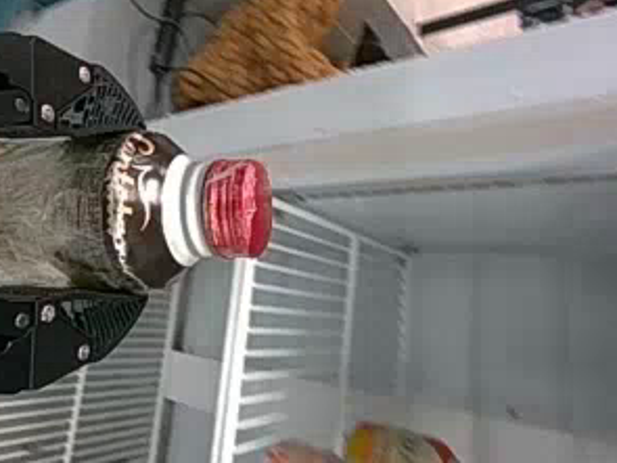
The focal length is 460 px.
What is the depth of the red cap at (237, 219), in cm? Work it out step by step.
True span ≈ 2.9 cm
Edge pixels: (237, 160), (237, 256)
Span in the image = 256 - 160 = 96 px
Depth = focal length × true span / span in the image = 460 × 2.9 / 96 = 13.9 cm
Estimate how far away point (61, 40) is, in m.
1.041
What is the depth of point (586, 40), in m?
0.187
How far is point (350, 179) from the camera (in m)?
0.318
